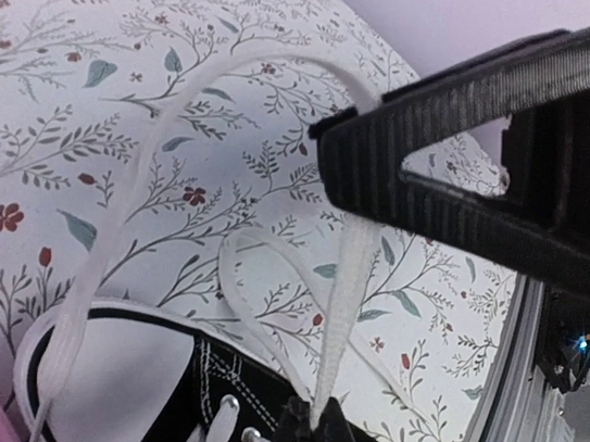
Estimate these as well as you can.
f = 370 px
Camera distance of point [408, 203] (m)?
Depth: 0.071 metres.

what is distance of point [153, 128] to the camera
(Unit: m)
Roughly 0.215 metres.

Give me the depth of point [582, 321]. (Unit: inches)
It's about 12.6 inches away.

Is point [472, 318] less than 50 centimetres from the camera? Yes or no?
yes

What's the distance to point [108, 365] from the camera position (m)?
0.108 metres or so.

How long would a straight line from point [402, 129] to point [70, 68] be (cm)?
Estimated: 23.4 centimetres.

